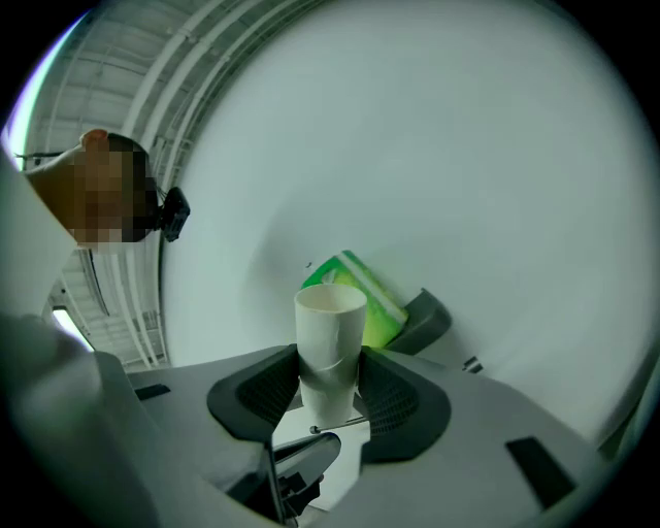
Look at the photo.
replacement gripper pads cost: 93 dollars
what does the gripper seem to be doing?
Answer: it seems to be picking up or moving a white cylindrical object.
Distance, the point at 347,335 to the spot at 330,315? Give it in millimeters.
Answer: 17 mm
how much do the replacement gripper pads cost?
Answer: they cost 93 dollars.
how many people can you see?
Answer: there's one person in view.
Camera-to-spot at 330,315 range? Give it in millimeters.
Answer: 78 mm
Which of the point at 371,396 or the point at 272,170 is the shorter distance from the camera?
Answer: The point at 371,396
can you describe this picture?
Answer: a fisheye view shows a gripper with dark textured fingers around a white cylinder, with a green package and a dark grey object behind it on a pale surface, and a person wearing something on their head off to the left.
